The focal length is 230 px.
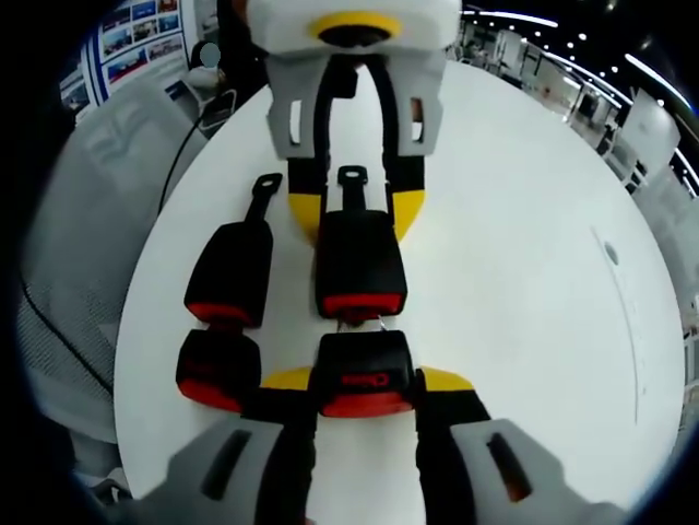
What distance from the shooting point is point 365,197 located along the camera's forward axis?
0.614ft

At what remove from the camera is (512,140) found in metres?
0.303

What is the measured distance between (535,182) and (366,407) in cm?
34.3

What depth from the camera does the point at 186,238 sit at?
17.7 cm

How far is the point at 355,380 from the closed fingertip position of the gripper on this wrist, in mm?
25

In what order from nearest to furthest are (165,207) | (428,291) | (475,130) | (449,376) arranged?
(449,376) → (428,291) → (165,207) → (475,130)

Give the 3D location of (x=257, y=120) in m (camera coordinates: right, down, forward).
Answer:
(-0.166, -0.247, 0.303)

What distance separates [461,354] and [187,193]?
319mm

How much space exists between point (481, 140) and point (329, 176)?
25.3cm

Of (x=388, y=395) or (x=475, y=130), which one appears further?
(x=475, y=130)

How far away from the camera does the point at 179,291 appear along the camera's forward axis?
15.1 centimetres

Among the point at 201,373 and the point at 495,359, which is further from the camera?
the point at 495,359

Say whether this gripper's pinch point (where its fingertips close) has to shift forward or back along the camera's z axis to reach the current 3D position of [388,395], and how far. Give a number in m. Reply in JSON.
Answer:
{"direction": "back", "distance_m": 0.026}

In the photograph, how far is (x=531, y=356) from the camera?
12.8cm

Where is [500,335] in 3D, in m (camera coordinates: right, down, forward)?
(0.103, 0.048, 0.137)

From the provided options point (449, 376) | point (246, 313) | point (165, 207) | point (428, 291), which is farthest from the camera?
point (165, 207)

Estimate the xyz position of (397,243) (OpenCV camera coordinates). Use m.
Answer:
(0.025, -0.016, 0.141)

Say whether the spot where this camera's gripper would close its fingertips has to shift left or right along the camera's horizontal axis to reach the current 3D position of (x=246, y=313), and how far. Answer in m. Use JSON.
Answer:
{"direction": "left", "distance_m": 0.066}

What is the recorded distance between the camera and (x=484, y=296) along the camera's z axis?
6.00 inches

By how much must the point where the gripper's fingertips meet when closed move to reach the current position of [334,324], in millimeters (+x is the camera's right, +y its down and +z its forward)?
(-18, -27, 17)

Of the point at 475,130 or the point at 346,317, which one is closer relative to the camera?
the point at 346,317

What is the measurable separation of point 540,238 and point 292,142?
0.241 metres

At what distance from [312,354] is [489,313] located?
125 mm

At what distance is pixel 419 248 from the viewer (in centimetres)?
17.2

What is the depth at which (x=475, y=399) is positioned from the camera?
70 millimetres

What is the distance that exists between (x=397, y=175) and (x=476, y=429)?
128 millimetres

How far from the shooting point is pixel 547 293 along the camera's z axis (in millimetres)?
153
